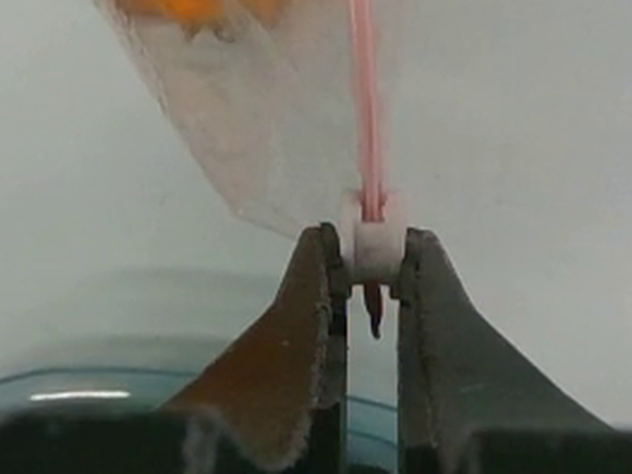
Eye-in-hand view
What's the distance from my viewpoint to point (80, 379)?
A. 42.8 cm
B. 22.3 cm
A.
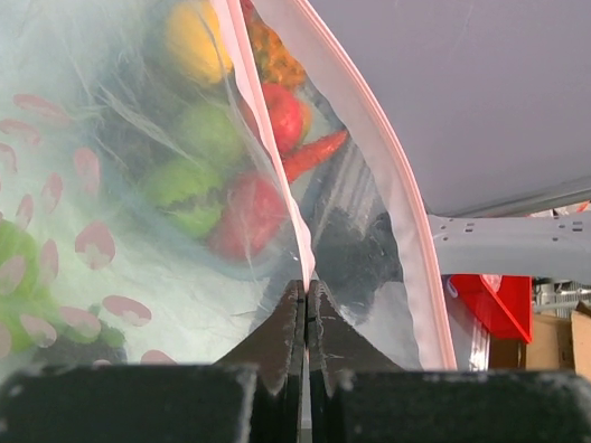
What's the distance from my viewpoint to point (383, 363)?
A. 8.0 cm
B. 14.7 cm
A.
